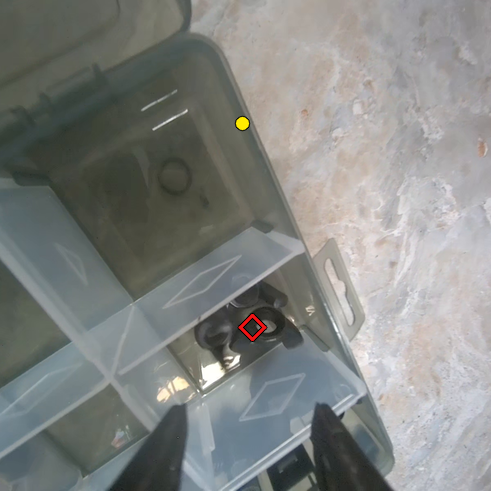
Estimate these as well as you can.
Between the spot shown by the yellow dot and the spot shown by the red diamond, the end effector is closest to the spot shown by the red diamond.
